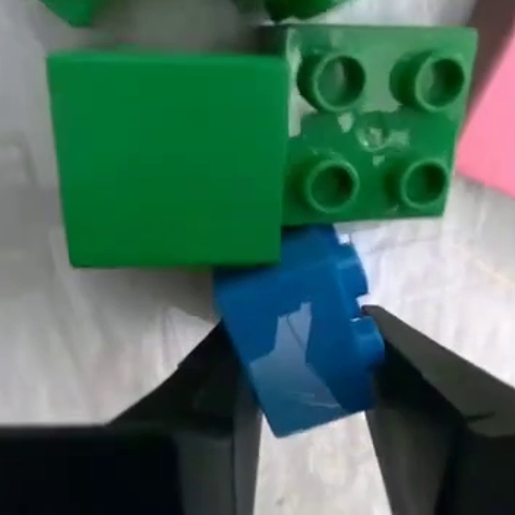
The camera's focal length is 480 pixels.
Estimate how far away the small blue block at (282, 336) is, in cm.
8.0
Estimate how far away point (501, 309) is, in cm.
12.2
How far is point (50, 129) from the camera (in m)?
0.086
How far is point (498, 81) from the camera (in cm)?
7.9
